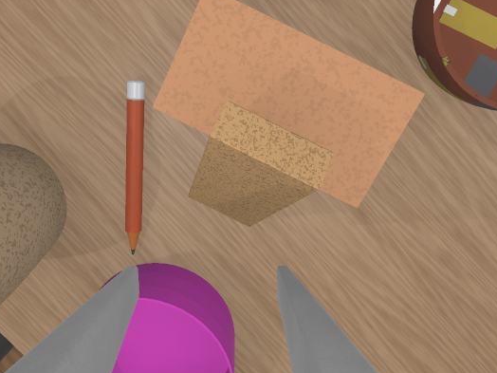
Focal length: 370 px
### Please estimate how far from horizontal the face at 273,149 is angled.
31 degrees.

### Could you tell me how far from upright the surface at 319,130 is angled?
90 degrees.

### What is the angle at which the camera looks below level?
75 degrees.

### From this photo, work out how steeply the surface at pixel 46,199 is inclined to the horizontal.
83 degrees.

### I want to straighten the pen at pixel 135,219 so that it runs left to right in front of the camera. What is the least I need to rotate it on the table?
86 degrees.

